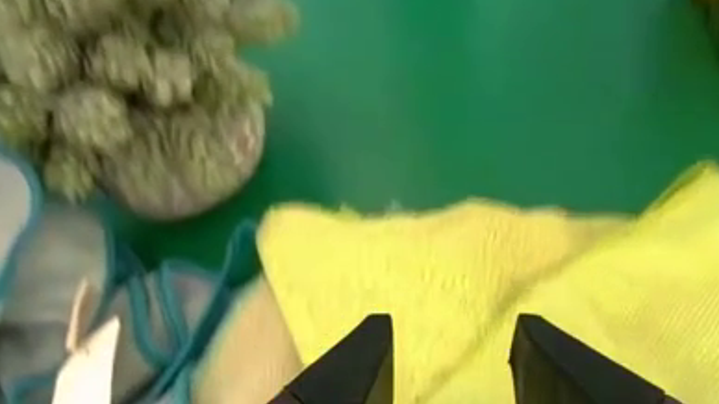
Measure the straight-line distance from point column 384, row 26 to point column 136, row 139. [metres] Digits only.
0.209
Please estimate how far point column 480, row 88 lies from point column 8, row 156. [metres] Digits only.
0.233
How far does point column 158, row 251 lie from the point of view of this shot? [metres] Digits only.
0.296
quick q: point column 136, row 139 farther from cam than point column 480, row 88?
No
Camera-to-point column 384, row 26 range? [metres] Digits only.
0.389
